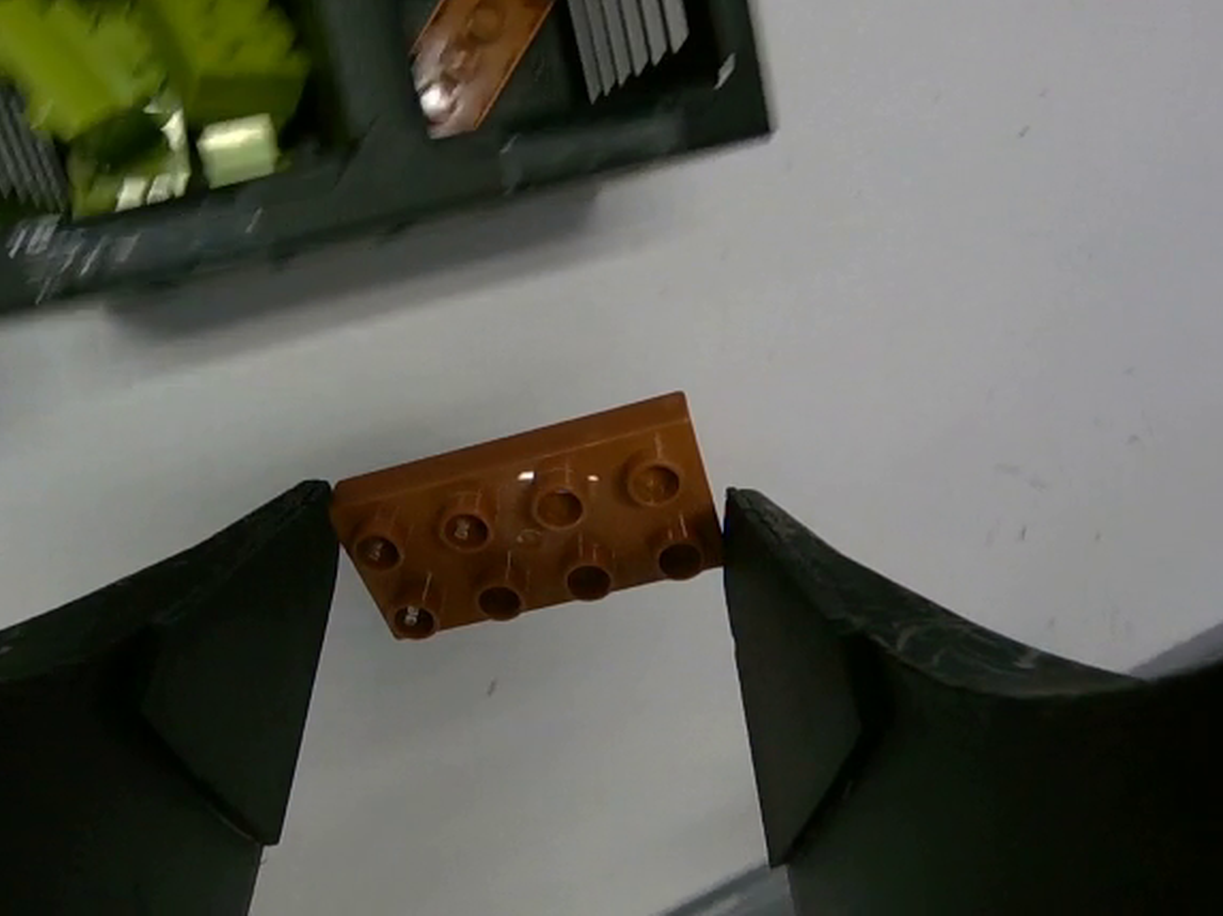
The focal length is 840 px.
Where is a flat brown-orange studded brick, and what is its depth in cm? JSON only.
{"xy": [530, 528], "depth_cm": 14.3}
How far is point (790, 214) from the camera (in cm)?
35.9
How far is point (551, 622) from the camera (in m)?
0.351
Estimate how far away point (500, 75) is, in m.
0.285
